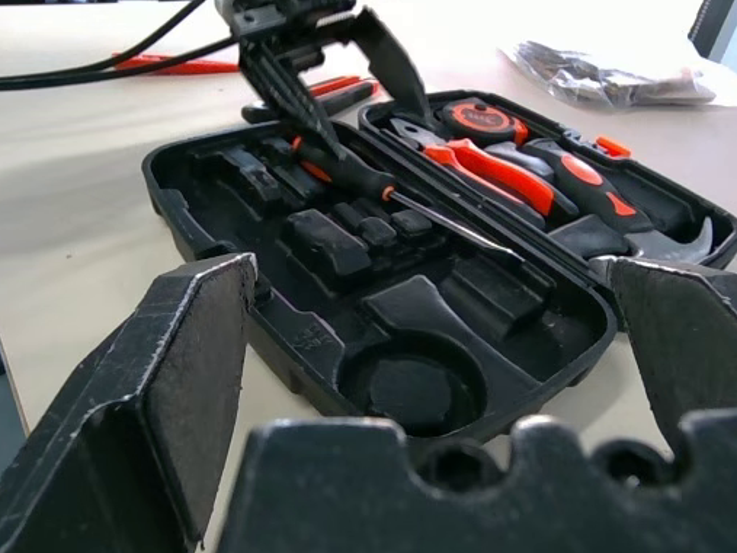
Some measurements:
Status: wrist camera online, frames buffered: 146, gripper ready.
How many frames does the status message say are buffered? The status message says 146 frames are buffered.
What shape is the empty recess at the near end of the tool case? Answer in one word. Round
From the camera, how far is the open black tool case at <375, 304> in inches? 9.5
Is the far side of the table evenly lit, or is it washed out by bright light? The far side of the table is washed out by bright light.
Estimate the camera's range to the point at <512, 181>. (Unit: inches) 13.6
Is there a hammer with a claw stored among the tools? Yes, a claw hammer is stored among the tools.
